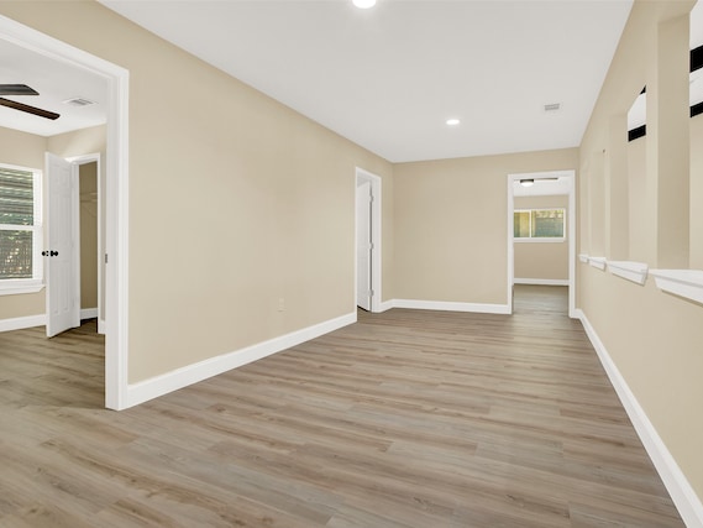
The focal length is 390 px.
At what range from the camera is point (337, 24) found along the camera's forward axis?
2718 mm

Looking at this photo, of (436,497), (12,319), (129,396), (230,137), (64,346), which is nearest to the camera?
(436,497)

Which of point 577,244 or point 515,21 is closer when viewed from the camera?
point 515,21

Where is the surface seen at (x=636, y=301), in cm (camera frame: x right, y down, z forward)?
(171, 22, 234)

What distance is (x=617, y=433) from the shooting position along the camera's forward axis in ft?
7.26

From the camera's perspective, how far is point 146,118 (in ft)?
9.07

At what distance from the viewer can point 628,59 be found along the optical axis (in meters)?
2.60

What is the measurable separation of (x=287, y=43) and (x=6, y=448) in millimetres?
3076

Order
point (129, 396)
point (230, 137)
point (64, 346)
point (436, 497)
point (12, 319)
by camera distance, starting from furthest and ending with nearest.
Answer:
point (12, 319)
point (64, 346)
point (230, 137)
point (129, 396)
point (436, 497)

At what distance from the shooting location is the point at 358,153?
594 cm

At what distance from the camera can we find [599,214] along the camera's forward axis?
4274 mm

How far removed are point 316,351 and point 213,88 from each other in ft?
8.67

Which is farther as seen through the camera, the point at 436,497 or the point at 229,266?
the point at 229,266

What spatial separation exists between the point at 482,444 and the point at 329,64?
3041mm

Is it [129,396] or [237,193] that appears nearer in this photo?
[129,396]

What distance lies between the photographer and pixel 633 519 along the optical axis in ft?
4.91

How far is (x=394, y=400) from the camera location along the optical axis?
2766mm

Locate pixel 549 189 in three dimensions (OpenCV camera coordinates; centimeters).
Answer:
(529, -198, 1046)

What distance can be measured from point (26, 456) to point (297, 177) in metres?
3.28

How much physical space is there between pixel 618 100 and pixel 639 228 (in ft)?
12.7

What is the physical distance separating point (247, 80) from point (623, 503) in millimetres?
3932

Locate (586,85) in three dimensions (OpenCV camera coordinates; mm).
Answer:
(2227, -1687, 3708)

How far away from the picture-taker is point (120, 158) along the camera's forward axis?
2.60 meters
